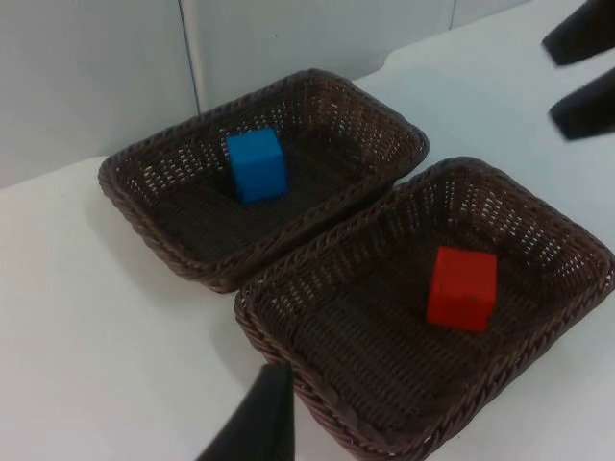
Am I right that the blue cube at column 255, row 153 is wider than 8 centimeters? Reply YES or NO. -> NO
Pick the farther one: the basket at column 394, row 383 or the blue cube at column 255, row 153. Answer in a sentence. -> The blue cube is farther.
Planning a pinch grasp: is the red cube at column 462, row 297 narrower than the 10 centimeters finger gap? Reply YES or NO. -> YES
